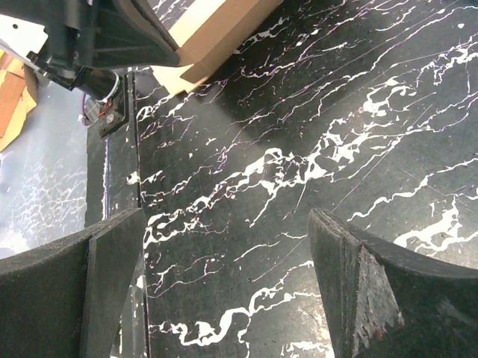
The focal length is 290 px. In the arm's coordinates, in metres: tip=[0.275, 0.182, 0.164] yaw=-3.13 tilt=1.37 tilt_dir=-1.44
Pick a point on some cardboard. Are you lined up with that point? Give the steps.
Cardboard: at (213, 27)
Where the gripper would land if it went straight down: (311, 262)
Gap right in the image ≈ -0.034 m
Gap up in the image ≈ 0.202 m
Image right, in the arm's axes = (cos(yaw), sin(yaw)) = (cos(-3.13), sin(-3.13)) = (-1.000, -0.012)
Image up, in the arm's axes = (-sin(yaw), cos(yaw)) = (0.012, -1.000)
Move = gap right · image right + gap up · image up = -0.034 · (-1.000, -0.012) + 0.202 · (0.012, -1.000) = (0.036, -0.202) m
Target = tip + move = (0.275, 0.182) + (0.036, -0.202) = (0.311, -0.020) m
Length of the move = √(0.036² + (-0.202)²) = 0.205 m
Lined up (within 0.02 m)? 0.205 ≥ 0.02, so no
